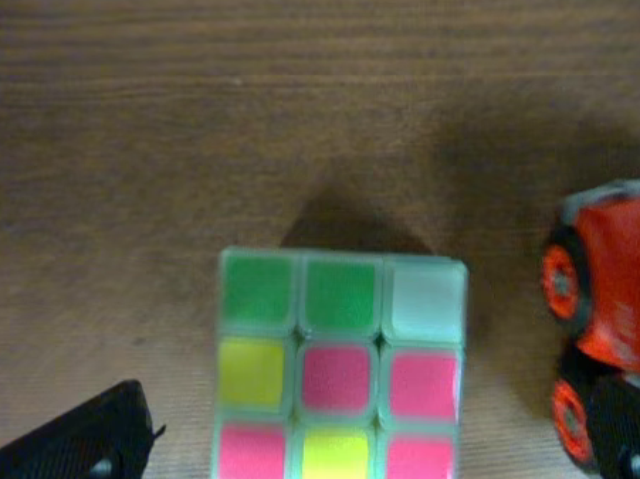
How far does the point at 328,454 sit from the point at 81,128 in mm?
153

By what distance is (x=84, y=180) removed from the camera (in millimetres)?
187

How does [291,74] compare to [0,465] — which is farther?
[291,74]

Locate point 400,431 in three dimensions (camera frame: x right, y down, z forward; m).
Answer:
(0.020, 0.046, 0.109)

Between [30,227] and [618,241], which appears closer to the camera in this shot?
[618,241]

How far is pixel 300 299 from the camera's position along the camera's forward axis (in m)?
0.114

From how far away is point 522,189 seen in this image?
158mm

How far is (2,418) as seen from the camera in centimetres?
19.0

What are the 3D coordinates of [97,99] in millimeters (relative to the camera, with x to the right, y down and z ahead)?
(-84, -54, 188)

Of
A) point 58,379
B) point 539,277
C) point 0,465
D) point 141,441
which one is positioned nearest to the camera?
point 0,465

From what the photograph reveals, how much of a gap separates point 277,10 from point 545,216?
0.411 feet

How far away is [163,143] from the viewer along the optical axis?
18.2 centimetres

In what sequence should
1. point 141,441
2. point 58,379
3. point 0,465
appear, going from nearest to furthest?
point 0,465 < point 141,441 < point 58,379

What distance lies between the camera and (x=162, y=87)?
0.183m

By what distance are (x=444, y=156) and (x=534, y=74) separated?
1.74 inches

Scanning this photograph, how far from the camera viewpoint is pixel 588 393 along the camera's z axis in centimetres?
12.7

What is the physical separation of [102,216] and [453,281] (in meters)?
0.139

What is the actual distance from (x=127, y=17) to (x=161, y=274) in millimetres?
100

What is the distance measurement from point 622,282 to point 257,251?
0.095 meters

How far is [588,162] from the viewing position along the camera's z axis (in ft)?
0.505

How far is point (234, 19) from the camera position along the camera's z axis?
0.587 ft

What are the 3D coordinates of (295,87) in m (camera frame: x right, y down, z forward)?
(-0.008, -0.057, 0.174)

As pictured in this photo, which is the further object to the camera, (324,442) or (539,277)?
(539,277)
